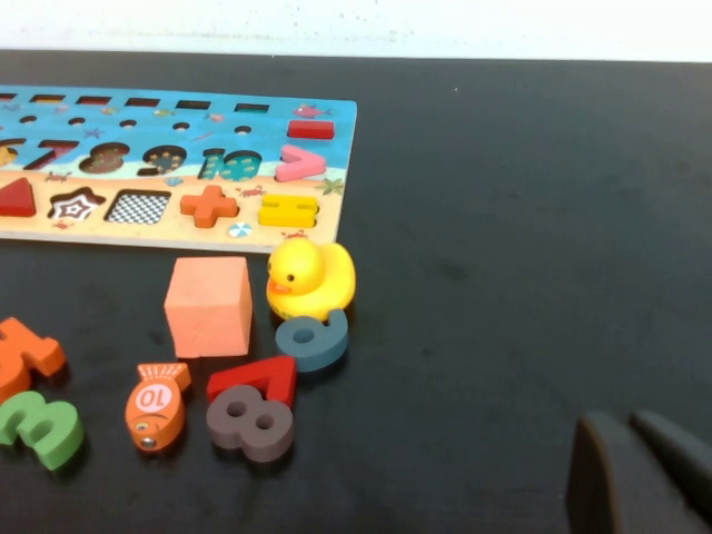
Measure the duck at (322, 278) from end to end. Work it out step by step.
Physical size ≈ 3.8 cm
Edge pixels: (270, 277), (355, 280)
Apparent size = √((355 − 270)² + (280 − 277)²) = 85 px
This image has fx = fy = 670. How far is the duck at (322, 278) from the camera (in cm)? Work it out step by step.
Depth = focal length × physical size / apparent size = 670 × 3.8 / 85 = 30.0 cm
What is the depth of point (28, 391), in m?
0.265
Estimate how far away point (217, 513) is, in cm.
23.2
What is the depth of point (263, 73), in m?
0.466
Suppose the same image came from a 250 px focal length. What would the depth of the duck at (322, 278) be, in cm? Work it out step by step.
Depth = focal length × physical size / apparent size = 250 × 3.8 / 85 = 11.2 cm
